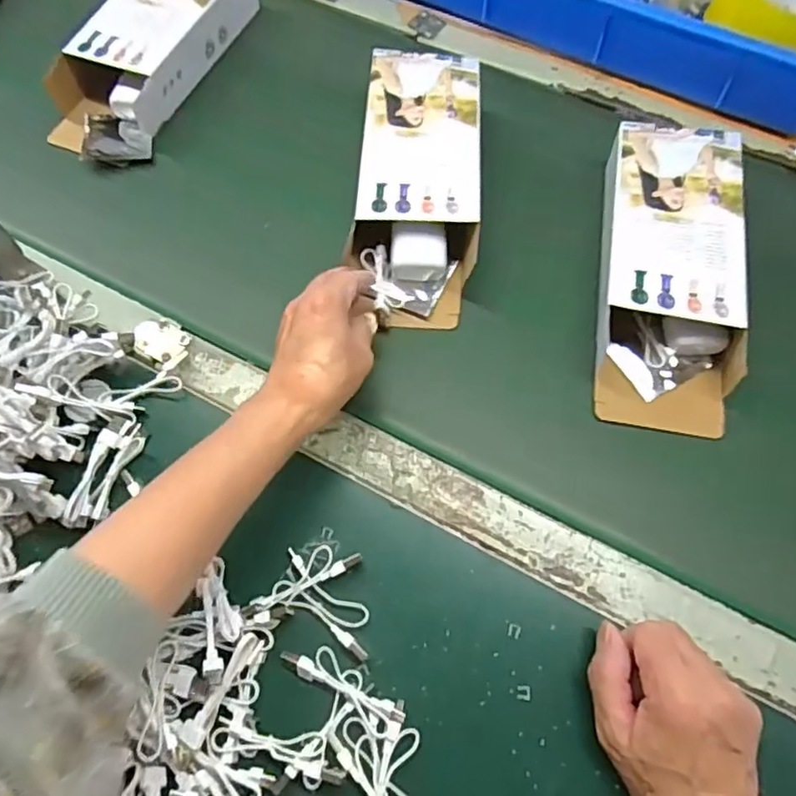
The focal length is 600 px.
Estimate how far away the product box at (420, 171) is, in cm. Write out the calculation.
Endpoints: (440, 51), (400, 327)
Physical size ≈ 23.9 cm
Size in pixels = √((440 − 400)² + (327 − 51)²) = 279 px
Depth = focal length × physical size ÷ size in pixels = 600 × 23.9 ÷ 279 = 51.4 cm
